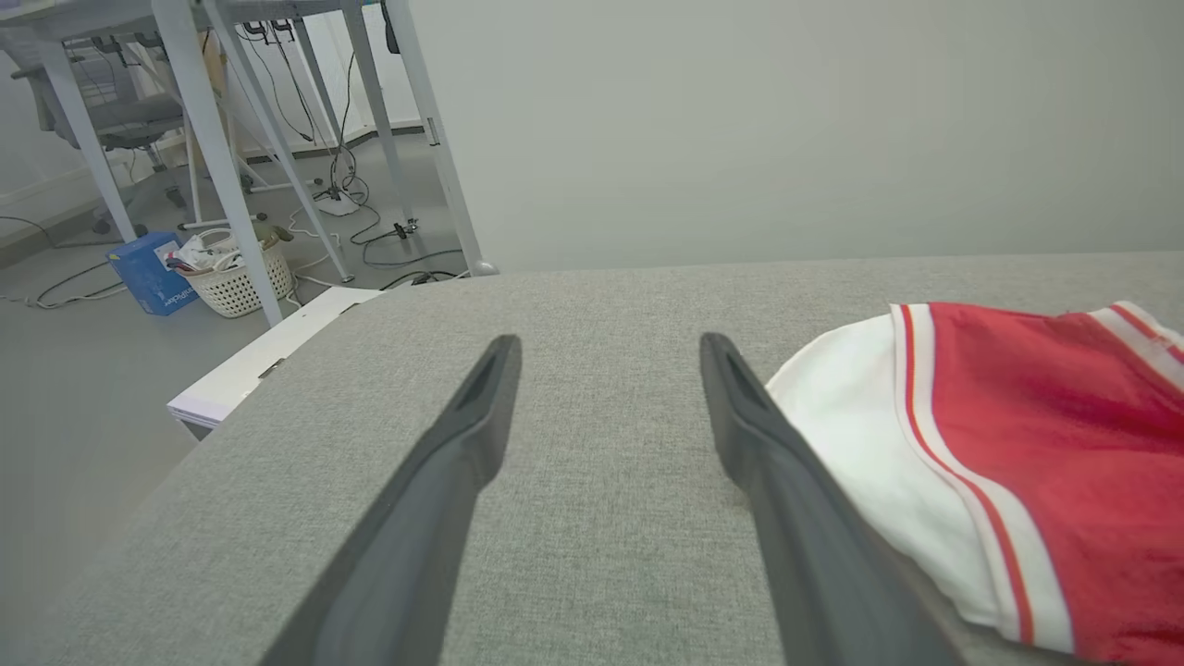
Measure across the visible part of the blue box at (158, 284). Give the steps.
Actual size ≈ 20.7 cm
Endpoints: (138, 239), (171, 312)
Apparent size = √((171 − 138)² + (312 − 239)²) = 80 px
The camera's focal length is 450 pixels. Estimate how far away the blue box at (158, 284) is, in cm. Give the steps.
Depth = focal length × actual size ÷ apparent size = 450 × 20.7 ÷ 80 = 116.4 cm
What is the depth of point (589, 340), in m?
0.295
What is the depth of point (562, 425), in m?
0.237
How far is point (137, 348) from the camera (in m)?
1.106
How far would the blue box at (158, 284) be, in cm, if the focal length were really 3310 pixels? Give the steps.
Depth = focal length × actual size ÷ apparent size = 3310 × 20.7 ÷ 80 = 856.5 cm
